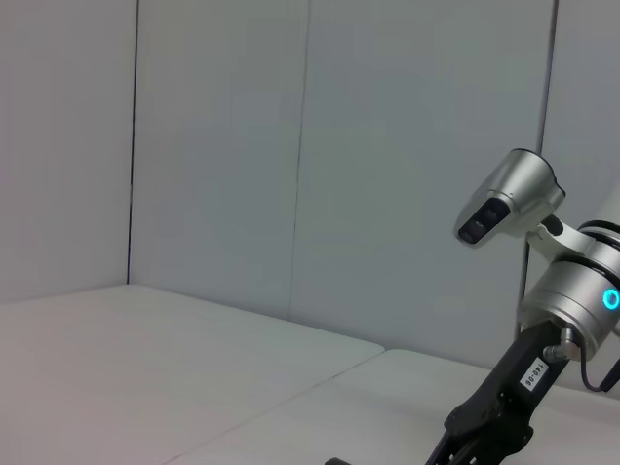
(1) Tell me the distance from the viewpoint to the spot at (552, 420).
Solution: ~66.4 cm
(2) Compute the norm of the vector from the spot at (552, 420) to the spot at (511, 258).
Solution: ~22.6 cm
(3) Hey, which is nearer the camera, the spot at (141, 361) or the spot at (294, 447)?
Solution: the spot at (294, 447)
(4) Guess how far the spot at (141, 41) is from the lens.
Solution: ~112.1 cm
